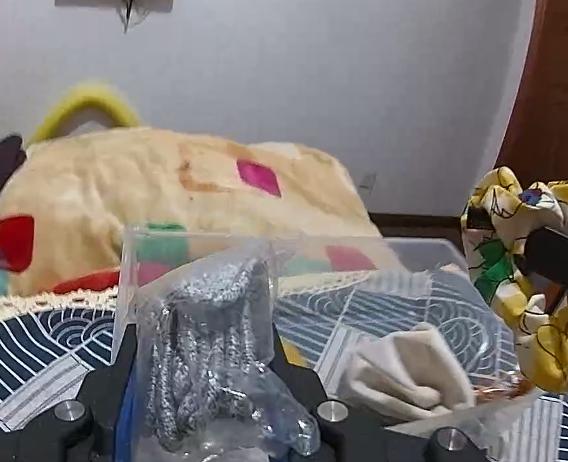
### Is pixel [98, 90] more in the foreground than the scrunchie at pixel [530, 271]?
No

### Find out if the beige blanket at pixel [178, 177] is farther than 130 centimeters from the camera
No

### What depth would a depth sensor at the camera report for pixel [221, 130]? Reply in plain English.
It's roughly 154.7 centimeters from the lens.

